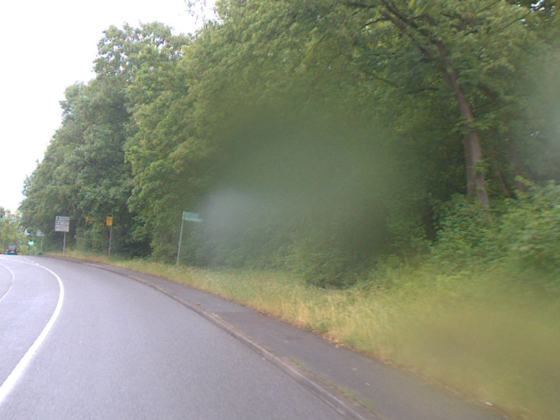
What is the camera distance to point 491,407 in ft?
30.8

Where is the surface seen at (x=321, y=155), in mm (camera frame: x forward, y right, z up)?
(24211, 996, 1258)

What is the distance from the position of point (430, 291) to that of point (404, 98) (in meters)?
4.50

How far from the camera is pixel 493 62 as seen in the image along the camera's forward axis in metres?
21.6

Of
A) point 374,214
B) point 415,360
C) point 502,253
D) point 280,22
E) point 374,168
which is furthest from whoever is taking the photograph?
point 374,214

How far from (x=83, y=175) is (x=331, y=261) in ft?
156

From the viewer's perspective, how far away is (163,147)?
49.0 meters

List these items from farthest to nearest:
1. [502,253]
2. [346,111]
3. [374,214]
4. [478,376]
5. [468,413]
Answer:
1. [374,214]
2. [346,111]
3. [502,253]
4. [478,376]
5. [468,413]

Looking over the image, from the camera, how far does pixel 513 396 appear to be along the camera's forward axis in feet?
30.0

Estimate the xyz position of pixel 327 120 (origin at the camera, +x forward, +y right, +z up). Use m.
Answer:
(24.55, 1.15, 2.07)

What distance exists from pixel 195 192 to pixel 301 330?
3407 cm

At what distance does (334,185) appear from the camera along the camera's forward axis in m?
24.1

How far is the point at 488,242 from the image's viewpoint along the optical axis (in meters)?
21.4

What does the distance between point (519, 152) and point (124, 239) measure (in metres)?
51.6

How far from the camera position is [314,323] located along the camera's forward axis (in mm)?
17280

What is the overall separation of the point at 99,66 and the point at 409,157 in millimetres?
51703

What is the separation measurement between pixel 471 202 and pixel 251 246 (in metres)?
22.5

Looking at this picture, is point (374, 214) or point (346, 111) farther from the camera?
point (374, 214)

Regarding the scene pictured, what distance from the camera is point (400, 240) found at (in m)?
24.1

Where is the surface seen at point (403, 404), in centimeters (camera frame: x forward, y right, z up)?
(926, 114, -172)

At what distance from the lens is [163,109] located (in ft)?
165

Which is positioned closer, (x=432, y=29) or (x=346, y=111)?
(x=432, y=29)

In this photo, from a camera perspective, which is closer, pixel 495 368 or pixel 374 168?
pixel 495 368
